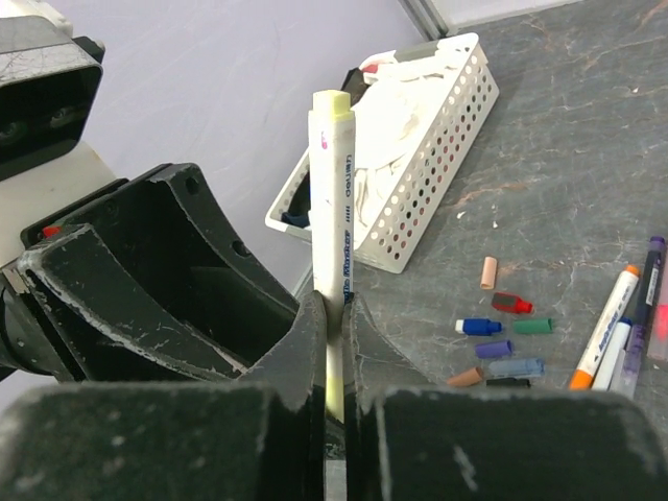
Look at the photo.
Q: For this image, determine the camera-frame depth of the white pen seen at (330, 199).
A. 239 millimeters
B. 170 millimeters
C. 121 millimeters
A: C
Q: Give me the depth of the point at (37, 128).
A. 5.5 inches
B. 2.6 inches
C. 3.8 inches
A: A
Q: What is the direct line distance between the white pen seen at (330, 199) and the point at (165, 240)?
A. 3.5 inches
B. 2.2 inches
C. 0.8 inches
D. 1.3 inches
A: A
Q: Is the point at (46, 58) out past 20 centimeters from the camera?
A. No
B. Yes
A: A
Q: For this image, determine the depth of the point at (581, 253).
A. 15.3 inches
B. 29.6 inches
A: A
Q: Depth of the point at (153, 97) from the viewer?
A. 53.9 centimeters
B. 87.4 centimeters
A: A
